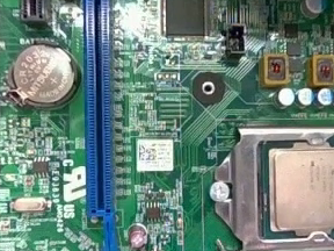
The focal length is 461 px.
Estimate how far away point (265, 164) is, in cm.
16.8
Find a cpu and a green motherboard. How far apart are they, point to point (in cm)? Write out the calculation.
Cpu: pixel (312, 186), depth ~ 16.8 cm
Green motherboard: pixel (158, 233), depth ~ 16.6 cm
Gap in the image plane ~ 5.8 cm
Depth gap = 16.8 - 16.6 = 0.2 cm
Straight-line distance = sqrt(gap in the image plane**2 + depth gap**2) = sqrt(5.8**2 + 0.2**2) = 5.8 cm
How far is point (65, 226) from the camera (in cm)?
16.0
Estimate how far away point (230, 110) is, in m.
0.170
